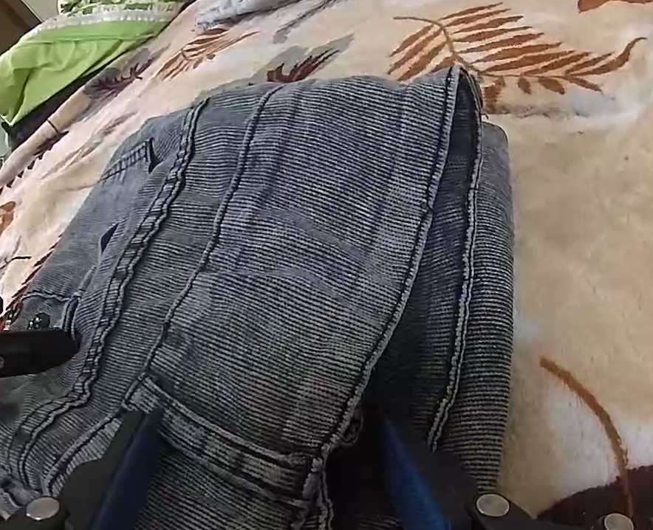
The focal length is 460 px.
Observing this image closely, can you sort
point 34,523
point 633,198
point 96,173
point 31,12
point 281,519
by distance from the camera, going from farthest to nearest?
point 31,12
point 96,173
point 633,198
point 281,519
point 34,523

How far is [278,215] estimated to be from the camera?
0.476 ft

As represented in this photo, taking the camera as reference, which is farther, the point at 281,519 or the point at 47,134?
the point at 47,134

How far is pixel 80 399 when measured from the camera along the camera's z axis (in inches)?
5.32

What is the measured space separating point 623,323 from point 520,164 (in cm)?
8.3

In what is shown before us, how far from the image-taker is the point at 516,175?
172mm

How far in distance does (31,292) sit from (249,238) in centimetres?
14.9

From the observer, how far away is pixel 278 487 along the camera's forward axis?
3.84 inches

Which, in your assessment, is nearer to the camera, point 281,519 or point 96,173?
point 281,519

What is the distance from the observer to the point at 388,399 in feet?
0.381

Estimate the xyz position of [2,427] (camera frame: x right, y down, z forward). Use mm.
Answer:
(-122, 62, 133)

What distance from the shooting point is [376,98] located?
5.63 inches

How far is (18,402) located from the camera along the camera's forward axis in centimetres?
14.2

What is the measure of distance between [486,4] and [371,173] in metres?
0.243

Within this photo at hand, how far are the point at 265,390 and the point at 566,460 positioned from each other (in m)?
0.085

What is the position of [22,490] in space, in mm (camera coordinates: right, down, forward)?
(-110, 83, 124)

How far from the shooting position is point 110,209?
0.727 ft

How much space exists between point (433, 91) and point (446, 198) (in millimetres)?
36

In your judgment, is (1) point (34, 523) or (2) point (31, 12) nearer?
(1) point (34, 523)

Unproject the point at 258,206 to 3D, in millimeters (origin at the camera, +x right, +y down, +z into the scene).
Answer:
(-22, -20, 149)

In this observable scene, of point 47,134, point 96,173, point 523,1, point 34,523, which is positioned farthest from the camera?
point 47,134

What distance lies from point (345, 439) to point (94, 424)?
8.2 cm

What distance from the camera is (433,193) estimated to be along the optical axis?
13.5 cm
